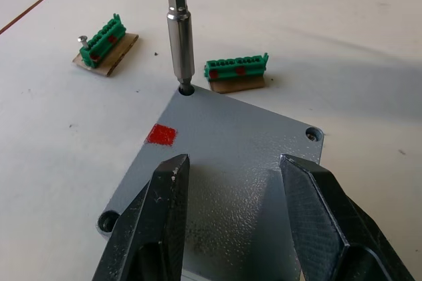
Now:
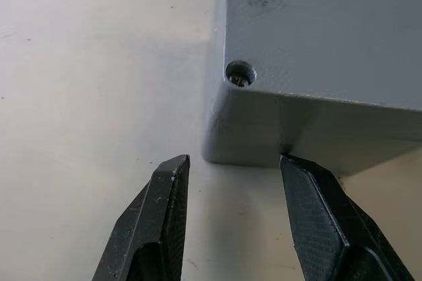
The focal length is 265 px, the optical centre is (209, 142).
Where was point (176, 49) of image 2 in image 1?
[91, 190]
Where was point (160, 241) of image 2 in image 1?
on the gripper
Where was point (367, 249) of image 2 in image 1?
on the gripper
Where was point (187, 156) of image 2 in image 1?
on the gripper
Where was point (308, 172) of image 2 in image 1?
on the gripper
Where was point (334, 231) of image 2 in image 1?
on the gripper
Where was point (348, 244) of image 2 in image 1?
on the gripper
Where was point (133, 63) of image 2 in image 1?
[51, 217]
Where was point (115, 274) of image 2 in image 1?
on the gripper
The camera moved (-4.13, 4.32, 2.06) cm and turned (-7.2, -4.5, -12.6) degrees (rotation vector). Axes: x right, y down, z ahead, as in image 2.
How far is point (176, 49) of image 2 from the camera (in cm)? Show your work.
Match in image 1: (91, 190)
Lens distortion: small
With the camera's turn undone = (91, 190) rotated by (7.2, 4.5, 12.6) degrees = (112, 132)
Disparity in y = 132 - 49 = 83 px
Pixels from centre = 132 - 142 = -10 px
Depth = (focal length * move down - pixels from centre * move ahead) / disparity = (265 * 4.32 - (-10) * 2.06) / 83 = (1144.8 - (-20.6)) / 83 = 1165.4 / 83 = 14.0 cm
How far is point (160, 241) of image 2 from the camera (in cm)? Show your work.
Match in image 1: it moves with the camera, so can't triangulate
Depth: about 5.7 cm
